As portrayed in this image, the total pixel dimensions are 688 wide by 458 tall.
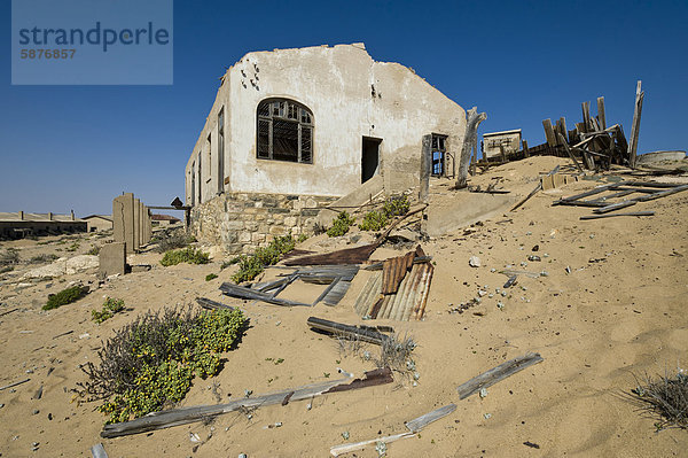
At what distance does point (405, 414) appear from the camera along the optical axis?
2.49 m

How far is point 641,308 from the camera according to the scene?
122 inches

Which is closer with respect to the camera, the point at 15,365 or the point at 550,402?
the point at 550,402

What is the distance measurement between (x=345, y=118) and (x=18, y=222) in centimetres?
2769

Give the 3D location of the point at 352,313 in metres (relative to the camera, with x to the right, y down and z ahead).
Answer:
(0.14, 1.38, 4.57)

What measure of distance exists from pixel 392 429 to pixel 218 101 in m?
11.7

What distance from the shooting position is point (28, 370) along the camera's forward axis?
3816 millimetres

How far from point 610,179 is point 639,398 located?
7392 millimetres

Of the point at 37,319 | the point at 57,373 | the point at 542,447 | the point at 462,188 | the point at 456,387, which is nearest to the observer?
the point at 542,447

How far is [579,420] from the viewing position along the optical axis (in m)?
2.07

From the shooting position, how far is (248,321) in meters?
4.52

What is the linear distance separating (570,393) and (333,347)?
2.41m

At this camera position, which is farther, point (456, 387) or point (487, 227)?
point (487, 227)

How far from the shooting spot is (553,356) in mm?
2771

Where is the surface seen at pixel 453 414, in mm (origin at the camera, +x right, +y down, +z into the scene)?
(932, 1581, 2398)

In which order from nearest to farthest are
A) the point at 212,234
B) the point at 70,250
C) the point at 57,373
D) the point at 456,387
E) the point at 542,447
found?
the point at 542,447 < the point at 456,387 < the point at 57,373 < the point at 212,234 < the point at 70,250

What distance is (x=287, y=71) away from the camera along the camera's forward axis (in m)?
9.80

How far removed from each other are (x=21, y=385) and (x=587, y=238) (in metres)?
8.65

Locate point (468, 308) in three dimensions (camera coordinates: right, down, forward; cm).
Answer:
(184, 117, 418)

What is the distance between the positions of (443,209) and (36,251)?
21259 millimetres

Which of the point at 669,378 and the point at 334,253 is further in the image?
the point at 334,253

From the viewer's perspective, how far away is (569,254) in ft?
15.4

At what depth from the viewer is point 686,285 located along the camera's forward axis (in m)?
3.23
